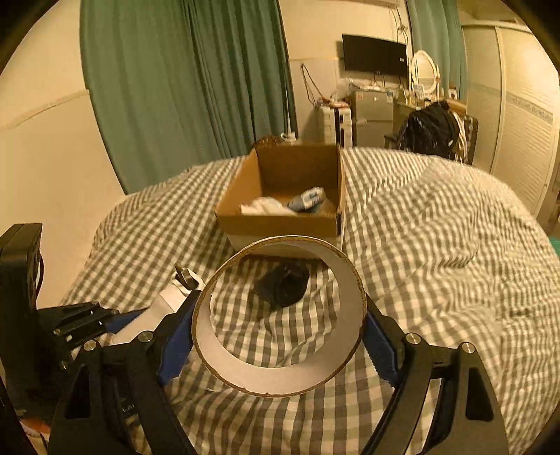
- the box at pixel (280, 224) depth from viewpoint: 29 cm.
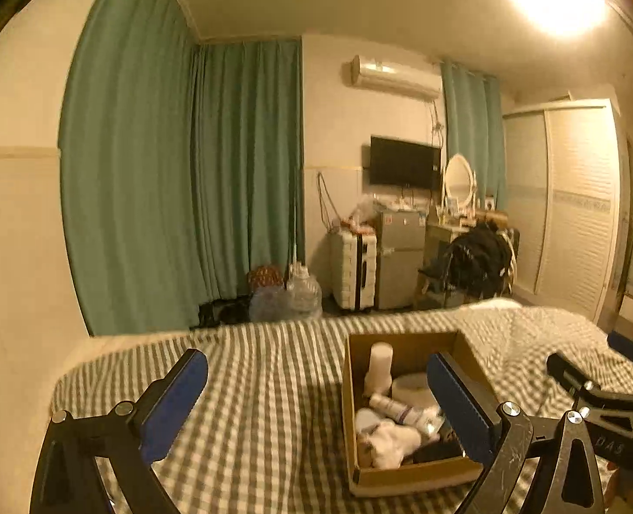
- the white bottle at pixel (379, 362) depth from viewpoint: 35 cm.
